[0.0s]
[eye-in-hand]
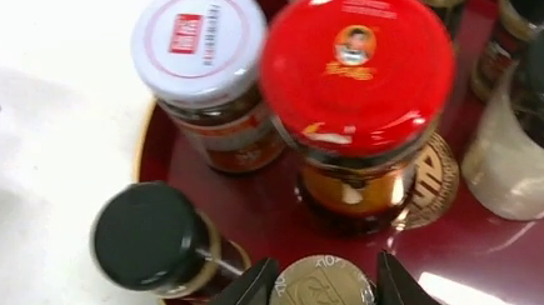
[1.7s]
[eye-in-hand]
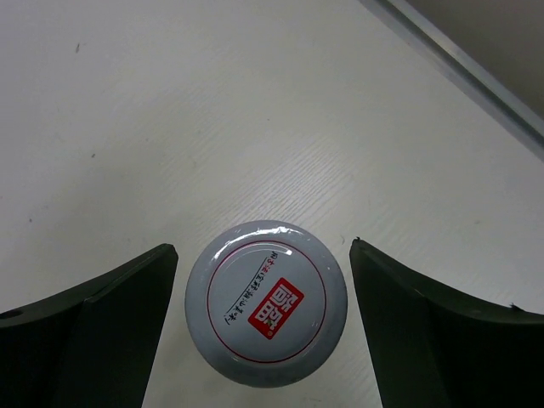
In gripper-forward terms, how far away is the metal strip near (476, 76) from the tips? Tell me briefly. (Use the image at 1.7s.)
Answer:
15.4 cm forward.
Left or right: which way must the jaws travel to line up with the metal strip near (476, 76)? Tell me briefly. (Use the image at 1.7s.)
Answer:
right
